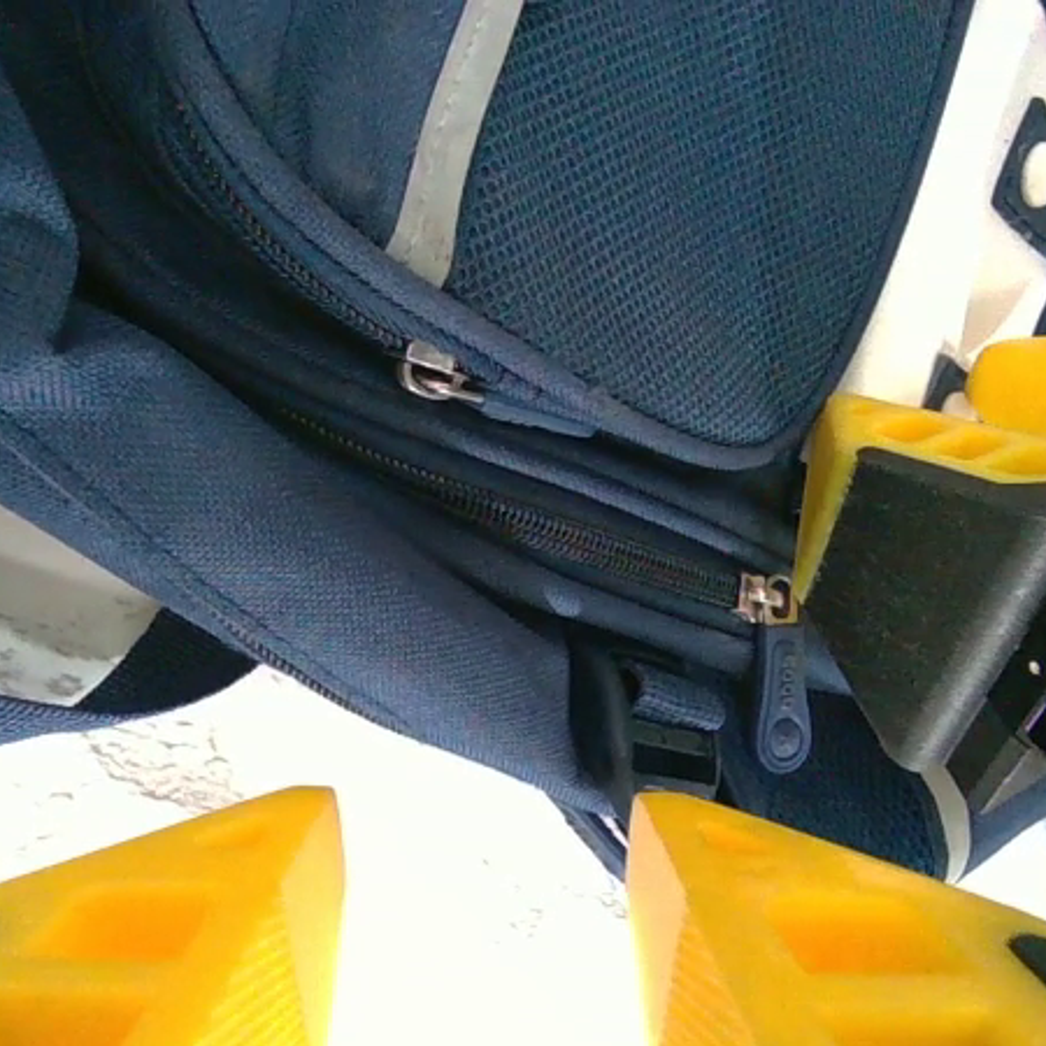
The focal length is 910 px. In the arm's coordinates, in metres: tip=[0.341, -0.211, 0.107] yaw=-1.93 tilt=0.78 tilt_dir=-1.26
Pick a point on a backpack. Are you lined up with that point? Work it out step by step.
Backpack: pixel (412, 335)
Where the gripper would land if it went straight down: (189, 691)
Gap right in the picture: about 0.017 m
Gap up in the picture: about 0.059 m
Picture right, in the arm's axes = (cos(yaw), sin(yaw)) = (cos(-1.93), sin(-1.93)) = (-0.352, -0.936)
Picture up, in the arm's axes = (-sin(yaw), cos(yaw)) = (0.936, -0.352)
Move = gap right * picture right + gap up * picture up = 0.017 * (-0.352, -0.936) + 0.059 * (0.936, -0.352) = (0.049, -0.037) m
New position = tip + move = (0.341, -0.211) + (0.049, -0.037) = (0.390, -0.248) m
Distance to move = sqrt(0.049^2 + (-0.037)^2) = 0.061 m
Lined up (within 0.02 m)? 0.061 >= 0.02, so no
